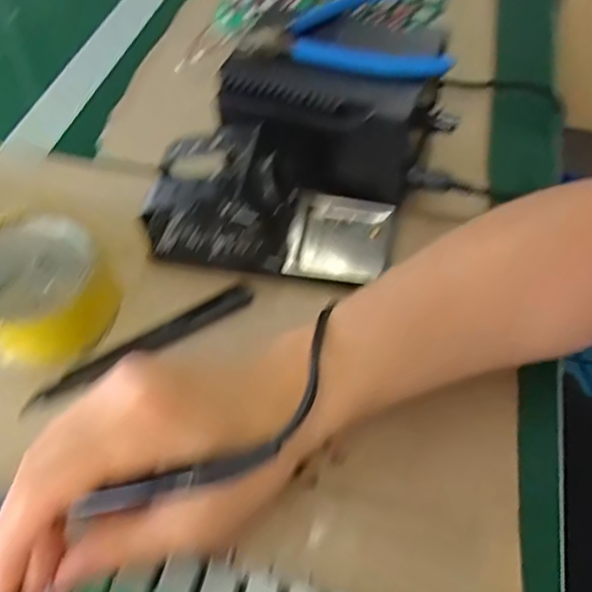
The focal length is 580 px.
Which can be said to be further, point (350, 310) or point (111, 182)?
point (111, 182)

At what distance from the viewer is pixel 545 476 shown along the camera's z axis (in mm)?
323

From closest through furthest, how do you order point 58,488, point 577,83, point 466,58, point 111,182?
point 58,488
point 111,182
point 466,58
point 577,83

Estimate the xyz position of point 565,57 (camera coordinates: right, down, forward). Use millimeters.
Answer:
(388, -344, 839)

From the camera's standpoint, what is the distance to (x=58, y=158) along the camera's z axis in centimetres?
44.9

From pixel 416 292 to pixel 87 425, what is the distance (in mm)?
168

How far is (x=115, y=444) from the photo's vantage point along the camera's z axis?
22.1 cm

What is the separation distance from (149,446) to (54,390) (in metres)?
0.145

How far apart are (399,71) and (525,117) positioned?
0.176 m

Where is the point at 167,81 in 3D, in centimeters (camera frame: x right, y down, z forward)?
(-11.3, -18.9, 51.1)

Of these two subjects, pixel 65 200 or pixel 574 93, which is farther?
pixel 574 93

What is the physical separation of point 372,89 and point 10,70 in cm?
90.0

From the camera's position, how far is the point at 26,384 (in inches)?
13.33

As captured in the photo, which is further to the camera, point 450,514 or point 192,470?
point 450,514

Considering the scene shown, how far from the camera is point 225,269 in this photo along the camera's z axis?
0.392 metres

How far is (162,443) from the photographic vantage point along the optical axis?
0.223 metres

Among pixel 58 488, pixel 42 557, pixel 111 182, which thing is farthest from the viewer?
pixel 111 182

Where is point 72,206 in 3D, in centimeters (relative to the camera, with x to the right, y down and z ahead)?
(-16.5, -6.6, 42.9)

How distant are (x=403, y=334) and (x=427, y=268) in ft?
0.119

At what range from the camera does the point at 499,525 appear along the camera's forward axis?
308mm

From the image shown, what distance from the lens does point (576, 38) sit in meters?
0.806

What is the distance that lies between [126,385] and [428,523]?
176mm

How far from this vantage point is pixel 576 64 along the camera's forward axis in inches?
33.56
